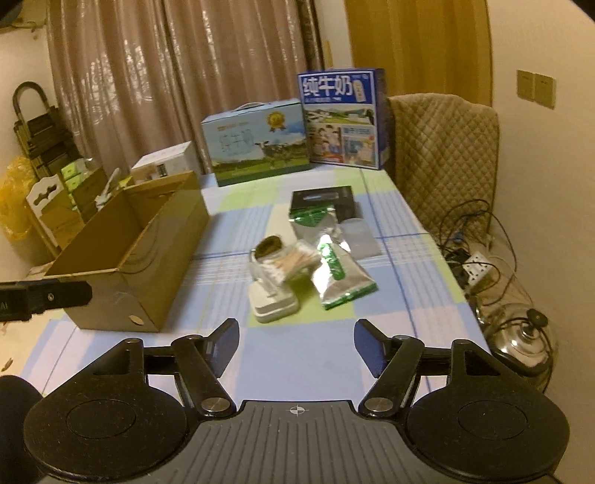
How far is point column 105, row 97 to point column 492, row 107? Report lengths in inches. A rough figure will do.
84 inches

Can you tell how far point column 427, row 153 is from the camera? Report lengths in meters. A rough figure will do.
0.75 meters

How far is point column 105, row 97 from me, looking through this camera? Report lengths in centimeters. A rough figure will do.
130 centimeters

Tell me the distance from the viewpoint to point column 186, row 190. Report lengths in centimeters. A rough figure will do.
51 centimeters

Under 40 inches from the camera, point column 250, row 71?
no

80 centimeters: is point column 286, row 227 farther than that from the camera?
no

